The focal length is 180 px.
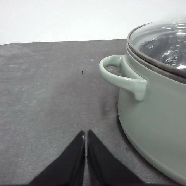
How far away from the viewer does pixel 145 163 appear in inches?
9.57

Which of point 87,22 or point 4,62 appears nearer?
point 4,62

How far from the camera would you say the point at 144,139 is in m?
0.21

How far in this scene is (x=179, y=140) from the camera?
171mm

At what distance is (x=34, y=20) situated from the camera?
674mm

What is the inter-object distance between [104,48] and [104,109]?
359 mm

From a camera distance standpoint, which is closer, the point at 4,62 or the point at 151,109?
the point at 151,109

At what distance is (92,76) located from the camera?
18.07 inches

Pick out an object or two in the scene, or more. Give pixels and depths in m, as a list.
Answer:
- dark grey table [29, 97]: 0.386 m

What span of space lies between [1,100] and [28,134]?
135 mm

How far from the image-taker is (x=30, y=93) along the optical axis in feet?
1.30

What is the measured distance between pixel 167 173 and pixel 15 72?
0.44 m

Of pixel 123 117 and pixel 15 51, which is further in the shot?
pixel 15 51

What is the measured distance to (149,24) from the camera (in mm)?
285

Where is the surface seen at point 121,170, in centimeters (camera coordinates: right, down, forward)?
(1.3, 3.4, 7.7)

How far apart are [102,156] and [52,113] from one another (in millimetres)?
261

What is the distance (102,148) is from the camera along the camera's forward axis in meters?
0.10

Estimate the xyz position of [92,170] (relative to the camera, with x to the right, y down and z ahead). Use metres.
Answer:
(0.000, 0.042, 0.096)
